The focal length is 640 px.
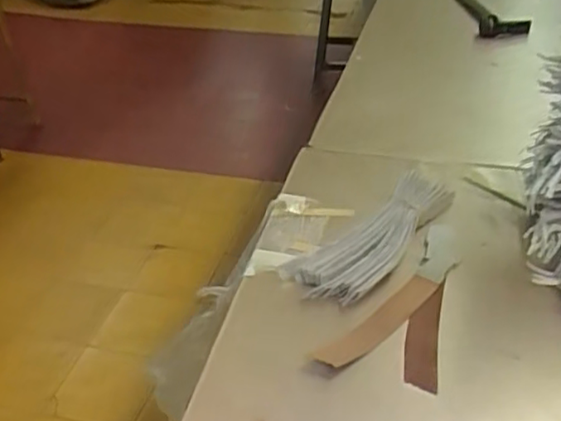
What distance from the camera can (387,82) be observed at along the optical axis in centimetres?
105.9

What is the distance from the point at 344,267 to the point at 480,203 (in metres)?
0.192

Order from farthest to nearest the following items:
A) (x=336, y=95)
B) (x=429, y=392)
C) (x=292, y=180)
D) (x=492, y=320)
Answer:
(x=336, y=95) → (x=292, y=180) → (x=492, y=320) → (x=429, y=392)

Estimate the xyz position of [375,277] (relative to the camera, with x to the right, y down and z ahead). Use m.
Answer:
(0.082, 0.057, 0.550)

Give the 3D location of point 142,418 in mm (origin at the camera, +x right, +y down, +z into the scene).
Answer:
(-270, 409, 1281)

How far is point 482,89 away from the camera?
1.144m

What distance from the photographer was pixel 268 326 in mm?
520

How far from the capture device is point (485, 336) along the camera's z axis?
505mm

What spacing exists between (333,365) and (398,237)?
15.7 centimetres

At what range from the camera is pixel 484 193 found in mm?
677

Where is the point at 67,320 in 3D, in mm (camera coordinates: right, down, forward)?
(-546, 282, 1680)

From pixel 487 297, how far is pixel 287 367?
0.610 ft

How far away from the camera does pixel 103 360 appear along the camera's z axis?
55.32 inches

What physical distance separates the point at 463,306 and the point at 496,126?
70.8 cm

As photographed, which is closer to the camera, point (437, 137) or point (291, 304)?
point (291, 304)

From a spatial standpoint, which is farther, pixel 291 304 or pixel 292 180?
pixel 292 180

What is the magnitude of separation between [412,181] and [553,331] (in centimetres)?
21.5

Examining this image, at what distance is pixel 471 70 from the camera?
3.678 ft

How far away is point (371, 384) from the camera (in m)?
0.471

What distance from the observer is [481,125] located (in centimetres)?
114.8

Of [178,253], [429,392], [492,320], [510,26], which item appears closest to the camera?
[429,392]

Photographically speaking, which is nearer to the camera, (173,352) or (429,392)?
(429,392)

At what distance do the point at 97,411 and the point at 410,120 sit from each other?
0.846 metres
